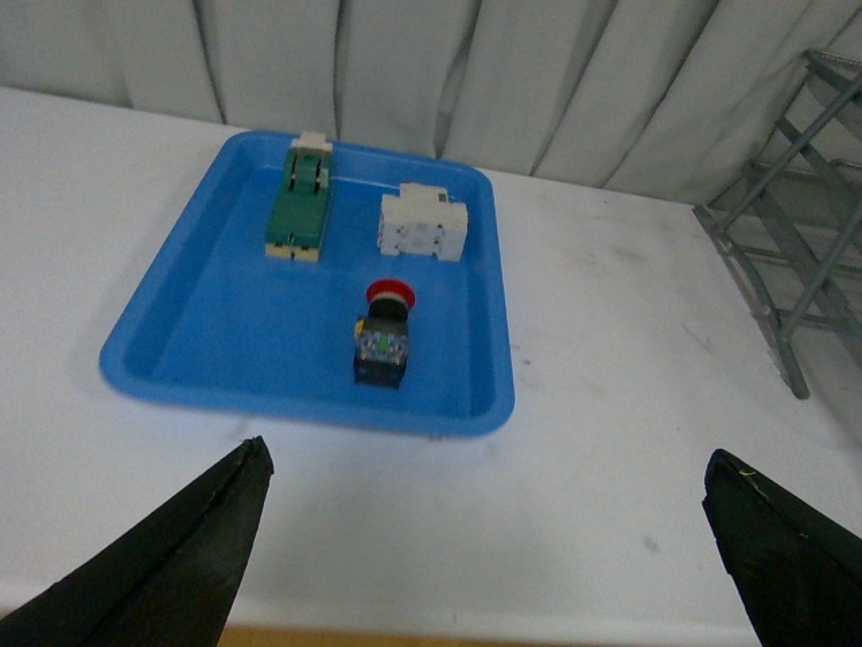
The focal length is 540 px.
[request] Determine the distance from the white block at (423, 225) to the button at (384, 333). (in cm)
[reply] Best guess: 13.0 cm.
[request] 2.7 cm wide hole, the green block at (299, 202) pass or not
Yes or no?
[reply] no
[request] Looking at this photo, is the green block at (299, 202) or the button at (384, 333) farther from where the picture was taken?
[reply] The green block is the farther one.
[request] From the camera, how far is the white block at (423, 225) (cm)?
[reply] The white block at (423, 225) sits about 46.2 cm away.
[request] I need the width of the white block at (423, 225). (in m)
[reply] Looks like 0.076 m.
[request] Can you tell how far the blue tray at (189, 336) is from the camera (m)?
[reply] The blue tray at (189, 336) sits about 0.382 m away.
